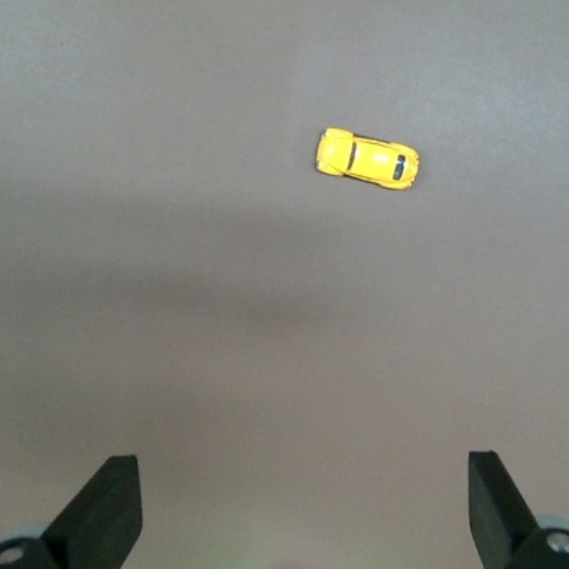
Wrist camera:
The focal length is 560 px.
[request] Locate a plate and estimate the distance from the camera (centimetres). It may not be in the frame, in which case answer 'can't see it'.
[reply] can't see it
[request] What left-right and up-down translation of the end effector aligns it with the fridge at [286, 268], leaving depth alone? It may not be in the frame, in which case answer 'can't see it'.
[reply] can't see it
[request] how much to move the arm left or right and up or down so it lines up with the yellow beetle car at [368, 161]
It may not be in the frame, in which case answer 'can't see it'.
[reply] 4.0 centimetres to the right, then 10.9 centimetres up
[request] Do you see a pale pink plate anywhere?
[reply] no
